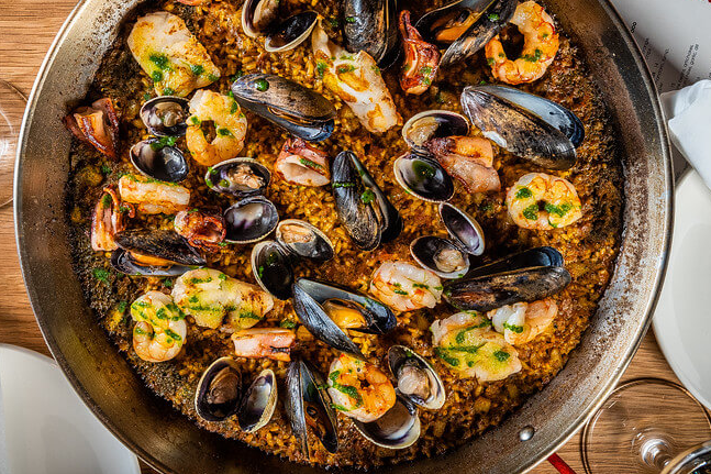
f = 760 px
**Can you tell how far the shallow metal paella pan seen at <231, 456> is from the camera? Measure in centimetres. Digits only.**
38.6

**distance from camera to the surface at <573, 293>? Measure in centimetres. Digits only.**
38.3

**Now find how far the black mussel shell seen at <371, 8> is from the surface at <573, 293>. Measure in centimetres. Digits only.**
17.3

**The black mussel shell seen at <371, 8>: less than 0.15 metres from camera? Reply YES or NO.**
NO

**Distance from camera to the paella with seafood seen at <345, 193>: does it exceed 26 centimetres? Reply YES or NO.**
YES

